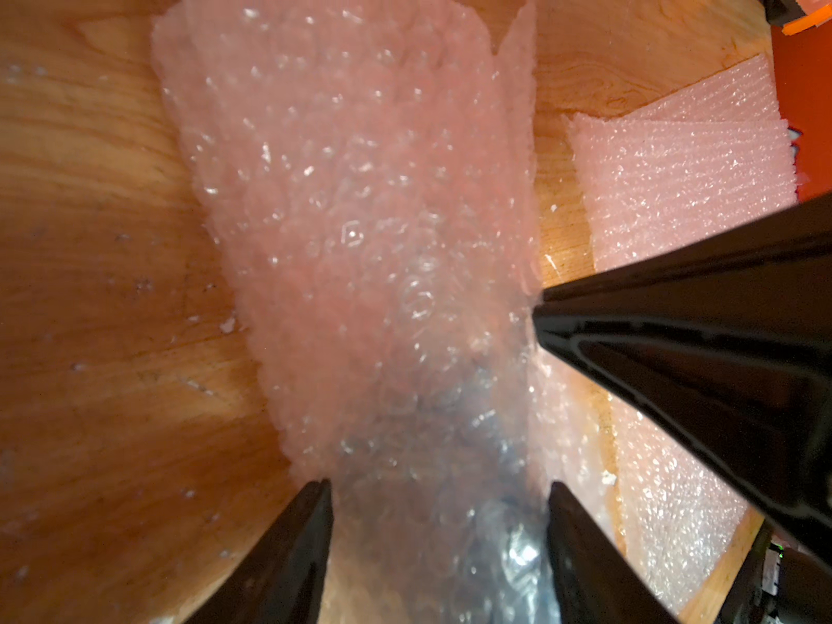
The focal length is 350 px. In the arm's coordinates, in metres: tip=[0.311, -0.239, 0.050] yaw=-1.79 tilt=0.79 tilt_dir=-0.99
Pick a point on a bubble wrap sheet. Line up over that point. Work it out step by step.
Bubble wrap sheet: at (303, 89)
Spot straight below the gripper: (385, 464)
Error right in the image ≈ -0.033 m
Error up in the image ≈ 0.105 m
Image right, in the arm's axes = (cos(yaw), sin(yaw)) = (cos(-1.79), sin(-1.79)) = (-0.217, -0.976)
Image up, in the arm's axes = (-sin(yaw), cos(yaw)) = (0.976, -0.217)
Move = error right * image right + error up * image up = -0.033 * (-0.217, -0.976) + 0.105 * (0.976, -0.217) = (0.110, 0.009) m
New position = tip + move = (0.311, -0.239) + (0.110, 0.009) = (0.421, -0.230) m
Distance to move = sqrt(0.110^2 + 0.009^2) = 0.110 m
Lined up already (within 0.02 m)? 0.110 >= 0.02, so no
